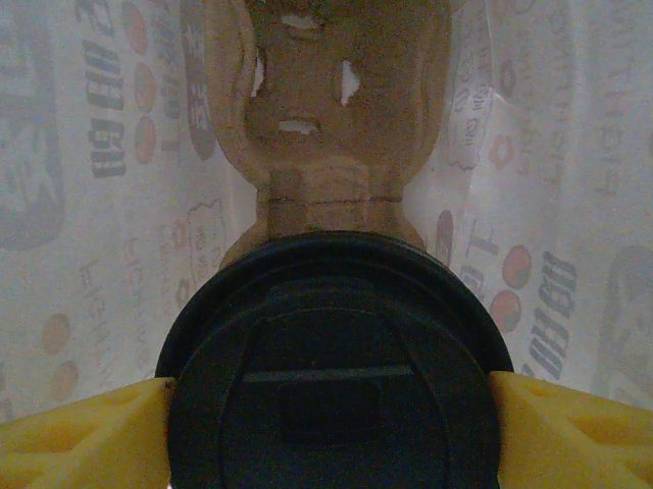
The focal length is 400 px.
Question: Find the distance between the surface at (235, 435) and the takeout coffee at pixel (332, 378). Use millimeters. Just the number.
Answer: 22

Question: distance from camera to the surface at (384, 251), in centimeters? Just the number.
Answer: 8.8

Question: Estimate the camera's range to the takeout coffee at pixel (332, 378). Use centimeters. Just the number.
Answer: 7.5

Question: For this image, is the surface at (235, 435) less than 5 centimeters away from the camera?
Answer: no

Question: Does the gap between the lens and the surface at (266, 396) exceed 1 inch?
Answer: yes

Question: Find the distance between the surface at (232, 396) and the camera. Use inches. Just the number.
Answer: 3.0

